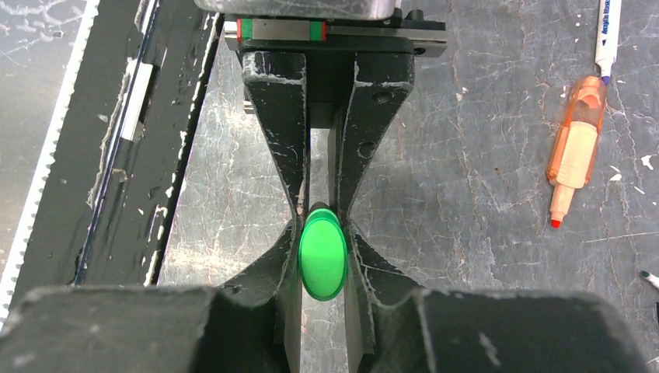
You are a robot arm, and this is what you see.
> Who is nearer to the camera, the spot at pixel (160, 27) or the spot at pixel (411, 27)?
the spot at pixel (411, 27)
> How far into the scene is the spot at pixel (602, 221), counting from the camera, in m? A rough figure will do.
0.24 m
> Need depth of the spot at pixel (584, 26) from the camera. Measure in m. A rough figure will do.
0.26 m
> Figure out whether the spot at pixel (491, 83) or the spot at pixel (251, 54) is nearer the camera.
the spot at pixel (251, 54)
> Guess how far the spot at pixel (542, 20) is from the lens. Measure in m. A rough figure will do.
0.27 m
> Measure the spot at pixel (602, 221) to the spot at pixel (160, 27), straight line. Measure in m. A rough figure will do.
0.39 m
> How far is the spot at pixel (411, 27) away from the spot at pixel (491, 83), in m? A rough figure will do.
0.18 m
